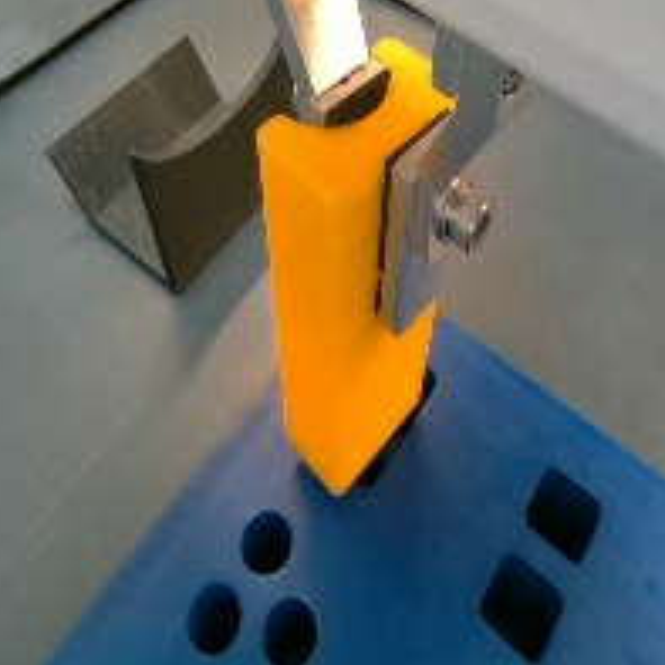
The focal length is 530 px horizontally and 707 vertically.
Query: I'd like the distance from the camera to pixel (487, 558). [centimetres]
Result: About 18.4 centimetres.
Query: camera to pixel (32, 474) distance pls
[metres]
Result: About 0.263 metres.
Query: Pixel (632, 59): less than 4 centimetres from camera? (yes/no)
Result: No.
